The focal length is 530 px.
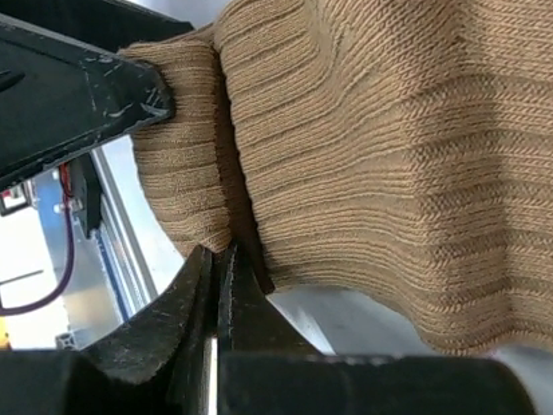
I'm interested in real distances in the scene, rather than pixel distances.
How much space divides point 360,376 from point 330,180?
0.254 feet

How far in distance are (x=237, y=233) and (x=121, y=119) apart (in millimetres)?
41

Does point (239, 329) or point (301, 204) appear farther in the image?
point (301, 204)

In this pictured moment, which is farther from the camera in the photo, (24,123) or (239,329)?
(24,123)

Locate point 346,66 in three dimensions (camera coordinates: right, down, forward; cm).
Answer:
(1.1, -2.3, 8.6)

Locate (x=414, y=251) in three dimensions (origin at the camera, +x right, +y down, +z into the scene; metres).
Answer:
(0.021, 0.007, 0.083)

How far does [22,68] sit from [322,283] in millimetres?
88

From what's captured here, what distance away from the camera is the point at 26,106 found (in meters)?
0.126

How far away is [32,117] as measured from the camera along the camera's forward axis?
0.127 meters

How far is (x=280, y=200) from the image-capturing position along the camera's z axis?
12.5 cm

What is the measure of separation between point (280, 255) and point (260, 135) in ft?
0.100

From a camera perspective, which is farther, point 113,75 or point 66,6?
point 66,6

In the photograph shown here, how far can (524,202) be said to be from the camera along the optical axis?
7.3 centimetres

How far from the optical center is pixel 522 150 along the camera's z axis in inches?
2.79

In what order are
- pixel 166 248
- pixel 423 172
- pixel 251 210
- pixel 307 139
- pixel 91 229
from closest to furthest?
pixel 423 172
pixel 307 139
pixel 251 210
pixel 166 248
pixel 91 229

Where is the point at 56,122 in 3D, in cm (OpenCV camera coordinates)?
(-5.5, -2.1, 12.8)

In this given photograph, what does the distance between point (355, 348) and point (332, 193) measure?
43 millimetres

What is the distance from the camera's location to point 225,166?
133mm

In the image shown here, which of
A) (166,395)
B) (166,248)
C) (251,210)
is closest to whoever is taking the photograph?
(166,395)

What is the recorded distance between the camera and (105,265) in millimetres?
381

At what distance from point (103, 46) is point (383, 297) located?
120 millimetres

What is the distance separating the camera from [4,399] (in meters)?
0.031

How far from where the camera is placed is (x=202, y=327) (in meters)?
0.088
